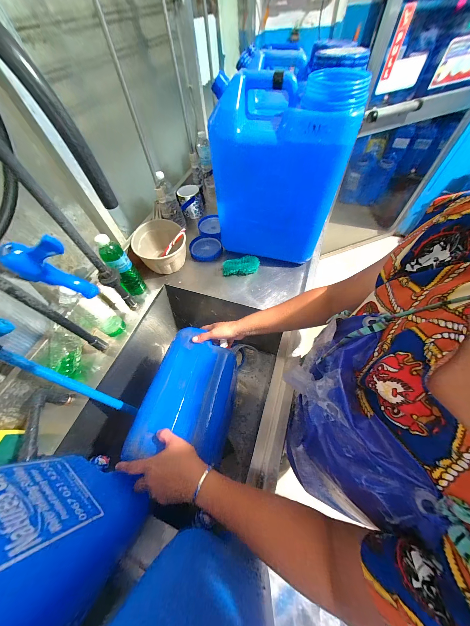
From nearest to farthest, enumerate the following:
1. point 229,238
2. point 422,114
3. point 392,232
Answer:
point 229,238
point 422,114
point 392,232

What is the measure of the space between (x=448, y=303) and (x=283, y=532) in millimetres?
338

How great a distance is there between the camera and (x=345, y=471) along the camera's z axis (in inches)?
8.69

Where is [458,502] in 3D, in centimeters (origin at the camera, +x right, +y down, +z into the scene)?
(15.0, 12.8, 13.6)

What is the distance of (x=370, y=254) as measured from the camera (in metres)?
1.979

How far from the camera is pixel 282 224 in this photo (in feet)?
1.930

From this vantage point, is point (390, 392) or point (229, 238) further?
point (229, 238)

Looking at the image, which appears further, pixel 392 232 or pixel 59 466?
pixel 392 232

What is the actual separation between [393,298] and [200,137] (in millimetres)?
997

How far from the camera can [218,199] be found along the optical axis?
566 millimetres

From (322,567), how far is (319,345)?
0.264 m

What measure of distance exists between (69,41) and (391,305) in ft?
3.625

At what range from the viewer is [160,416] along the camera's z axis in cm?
41.5

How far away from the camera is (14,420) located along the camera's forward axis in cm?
45.7

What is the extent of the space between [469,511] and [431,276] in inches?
7.32

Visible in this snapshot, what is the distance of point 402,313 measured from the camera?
0.708 ft

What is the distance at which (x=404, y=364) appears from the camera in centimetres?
18.9

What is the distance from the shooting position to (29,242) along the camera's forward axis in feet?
1.716

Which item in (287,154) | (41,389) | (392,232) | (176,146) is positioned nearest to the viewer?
(287,154)

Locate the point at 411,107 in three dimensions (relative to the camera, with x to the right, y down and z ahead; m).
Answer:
(0.925, -1.073, 1.058)

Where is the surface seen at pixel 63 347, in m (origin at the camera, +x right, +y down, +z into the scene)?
(-0.444, 0.088, 0.523)

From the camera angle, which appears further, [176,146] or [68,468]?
[176,146]

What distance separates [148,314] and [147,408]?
1.031 ft
